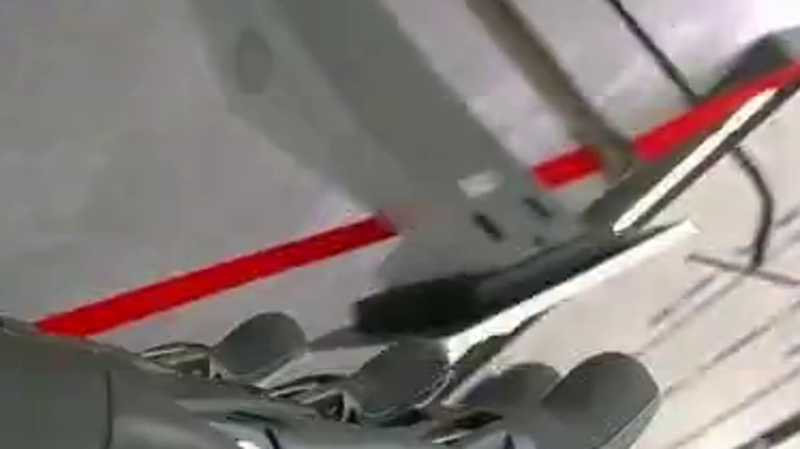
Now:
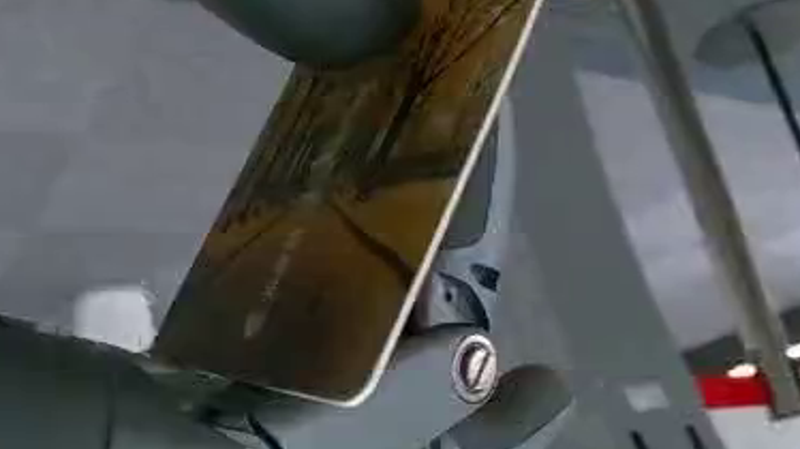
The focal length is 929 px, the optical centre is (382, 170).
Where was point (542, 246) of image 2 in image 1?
[351, 94]
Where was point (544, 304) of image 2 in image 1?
[363, 133]
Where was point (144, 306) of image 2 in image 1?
hidden
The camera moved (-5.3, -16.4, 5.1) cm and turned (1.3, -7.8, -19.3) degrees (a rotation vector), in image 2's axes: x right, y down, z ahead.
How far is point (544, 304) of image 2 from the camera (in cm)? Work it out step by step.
Match in image 1: (363, 133)
Lens distortion: small
Corrected for the turn = (363, 133) rotated by (-1.3, 7.8, 19.3) degrees = (497, 171)
Parallax in y = 171 - 304 = -133 px
Pixels from centre = 171 - 170 = 1 px
Depth = (focal length * move down - pixels from centre * move ahead) / parallax = (929 * (-16.4) - 1 * 5.1) / (-133) = (-15235.6 - 5.1) / (-133) = -15240.7 / (-133) = 114.6 cm
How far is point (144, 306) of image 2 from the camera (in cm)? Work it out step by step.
Match in image 1: hidden, so can't triangulate
Estimated depth: about 303.3 cm
